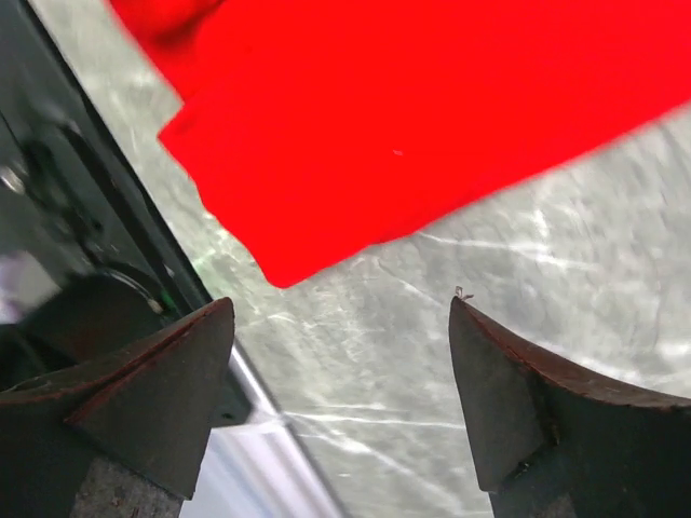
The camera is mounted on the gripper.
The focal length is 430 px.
### Kindly provide the distance between the surface at 186,175 and the surface at 131,436. Answer in centimetres. No need to be exact. Format: JSON
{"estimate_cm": 15}

### Tell me the distance from the viewpoint to the surface at 131,436. Answer in centimetres. No need to be exact. Format: JSON
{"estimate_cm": 8}

### What's the depth to the t-shirt at 432,119? Answer in centimetres. No need to be exact. Format: JSON
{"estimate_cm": 16}

### quick check: the surface at 285,405 or the surface at 137,31 closer to cam? Format: JSON
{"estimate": "surface at 137,31"}

### Order the surface at 324,364 and the surface at 186,175 by distance to the camera: which is closest? Format: JSON
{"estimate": "surface at 186,175"}

### Could you check if the surface at 431,82 is closer to the camera than 12 cm? Format: JSON
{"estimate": false}

